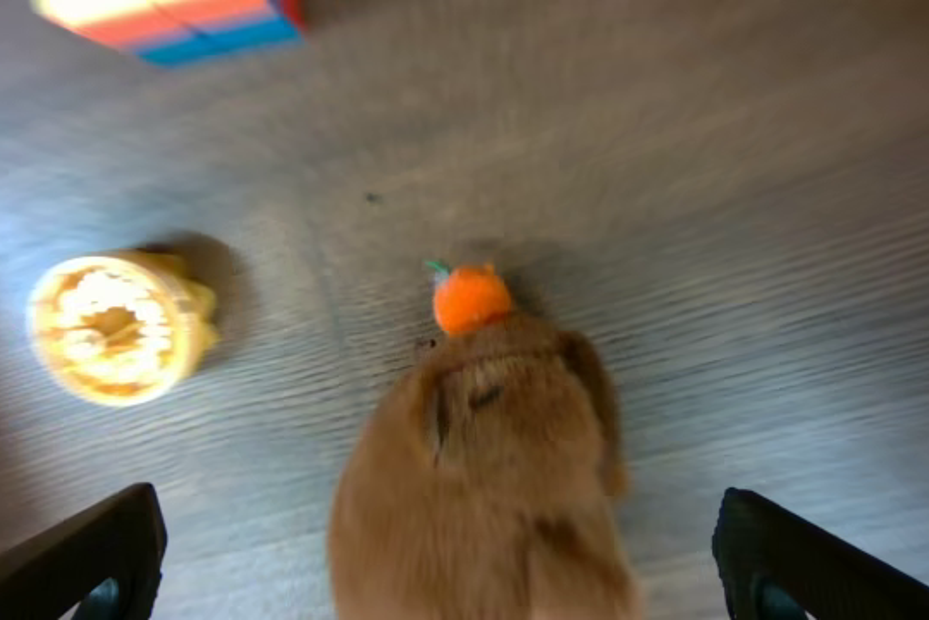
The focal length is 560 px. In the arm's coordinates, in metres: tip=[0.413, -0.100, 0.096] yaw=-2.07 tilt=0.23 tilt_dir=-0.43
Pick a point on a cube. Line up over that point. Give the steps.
Cube: at (171, 31)
Spot straight below the gripper: (447, 410)
Gap right in the image ≈ -0.080 m
Gap up in the image ≈ 0.098 m
Image right, in the arm's axes = (cos(yaw), sin(yaw)) = (cos(-2.07), sin(-2.07)) = (-0.479, -0.878)
Image up, in the arm's axes = (-sin(yaw), cos(yaw)) = (0.878, -0.479)
Move = gap right × image right + gap up × image up = -0.080 × (-0.479, -0.878) + 0.098 × (0.878, -0.479) = (0.124, 0.023) m
New position = tip + move = (0.413, -0.100) + (0.124, 0.023) = (0.537, -0.077) m
Length of the move = √(0.124² + 0.023²) = 0.126 m
Lined up before the move (within 0.02 m)? 0.126 ≥ 0.02, so no
